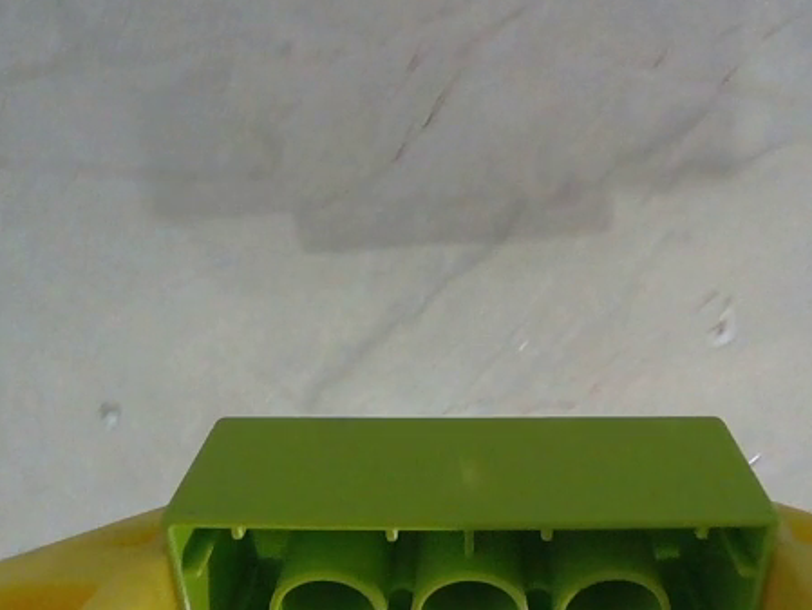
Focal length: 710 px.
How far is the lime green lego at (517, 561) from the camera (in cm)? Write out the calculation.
Physical size ≈ 6.4 cm
Edge pixels: (172, 561), (769, 561)
Size in the image = 769 - 172 = 597 px
Depth = focal length * physical size / size in the image = 710 * 6.4 / 597 = 7.6 cm
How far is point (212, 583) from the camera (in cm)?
8.3
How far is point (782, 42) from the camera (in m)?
0.15
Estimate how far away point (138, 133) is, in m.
0.14
